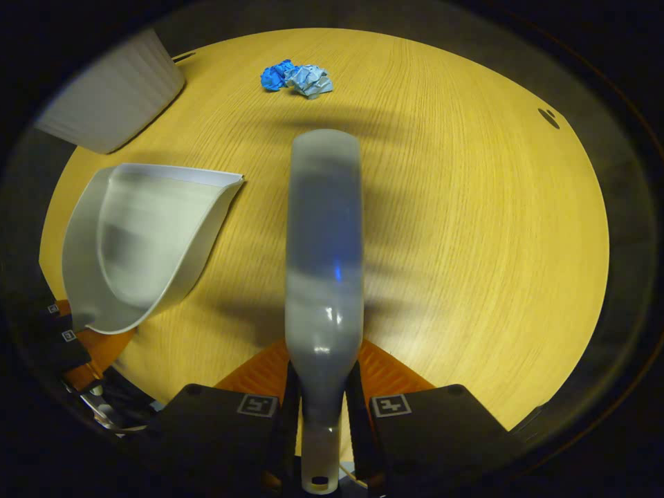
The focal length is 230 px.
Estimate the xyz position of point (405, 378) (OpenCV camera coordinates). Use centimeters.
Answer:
(3.7, 7.1, 8.6)

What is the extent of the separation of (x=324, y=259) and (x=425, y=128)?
0.154m

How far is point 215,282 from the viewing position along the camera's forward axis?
0.140 meters

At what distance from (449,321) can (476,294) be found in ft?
0.099

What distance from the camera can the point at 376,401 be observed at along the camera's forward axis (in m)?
0.065

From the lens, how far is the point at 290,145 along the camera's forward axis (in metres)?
0.150

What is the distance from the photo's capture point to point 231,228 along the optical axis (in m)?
0.144

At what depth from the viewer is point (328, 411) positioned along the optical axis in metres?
0.091

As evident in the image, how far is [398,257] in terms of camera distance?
138 millimetres

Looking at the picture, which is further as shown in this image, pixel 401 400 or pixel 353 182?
pixel 353 182

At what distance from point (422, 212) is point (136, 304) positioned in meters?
0.252

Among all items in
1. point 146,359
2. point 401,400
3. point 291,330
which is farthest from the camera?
point 146,359

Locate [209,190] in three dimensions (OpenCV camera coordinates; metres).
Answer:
(-0.095, -0.053, 0.149)

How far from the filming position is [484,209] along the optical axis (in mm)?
140

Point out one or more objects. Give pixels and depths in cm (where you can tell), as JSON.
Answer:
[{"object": "small broom", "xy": [323, 256], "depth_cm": 9.8}, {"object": "crumpled blue paper", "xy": [294, 76]}]

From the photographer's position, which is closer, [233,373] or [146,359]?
[233,373]

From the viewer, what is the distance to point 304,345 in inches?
3.61

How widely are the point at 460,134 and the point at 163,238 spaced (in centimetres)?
27.7
